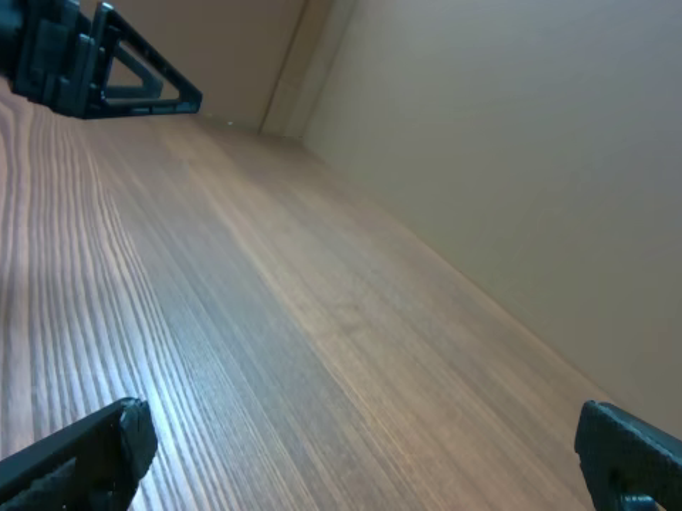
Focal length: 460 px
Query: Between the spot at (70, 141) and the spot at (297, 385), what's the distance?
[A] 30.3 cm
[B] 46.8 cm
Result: [B] 46.8 cm
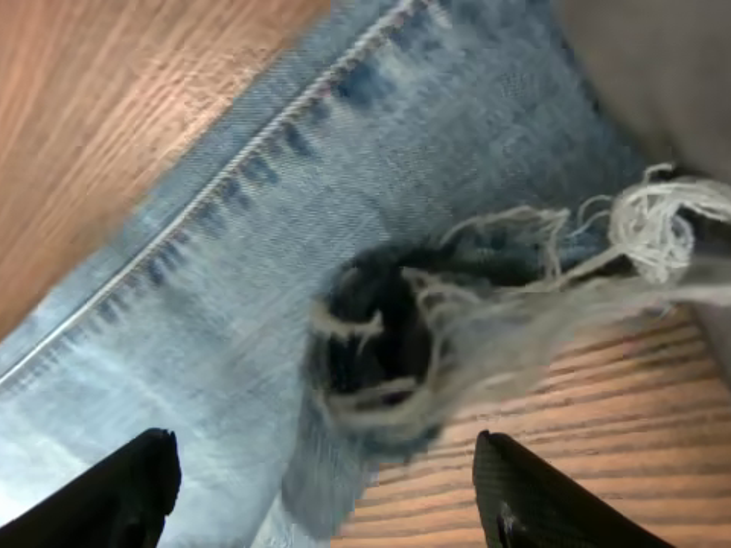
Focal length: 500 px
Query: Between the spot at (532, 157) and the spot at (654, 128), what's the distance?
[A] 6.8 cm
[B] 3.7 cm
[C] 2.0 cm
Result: [C] 2.0 cm
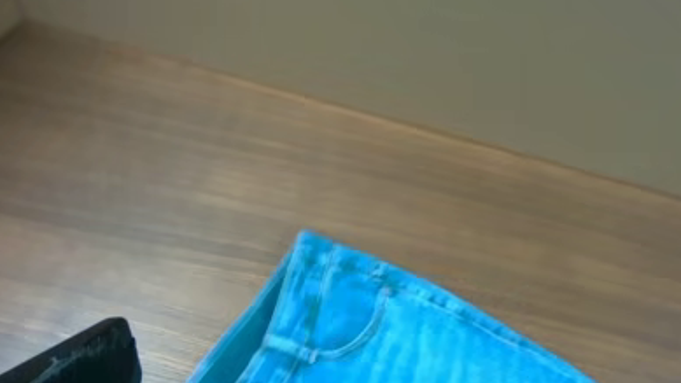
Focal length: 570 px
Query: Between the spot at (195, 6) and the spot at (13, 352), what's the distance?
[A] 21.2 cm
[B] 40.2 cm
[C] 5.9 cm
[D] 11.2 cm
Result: [B] 40.2 cm
